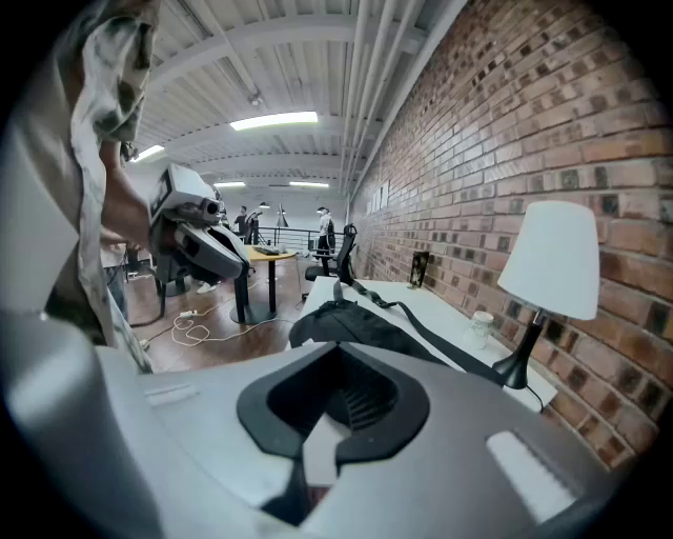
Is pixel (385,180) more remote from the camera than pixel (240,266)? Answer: Yep
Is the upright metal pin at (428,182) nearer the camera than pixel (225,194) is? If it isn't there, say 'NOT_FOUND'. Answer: NOT_FOUND
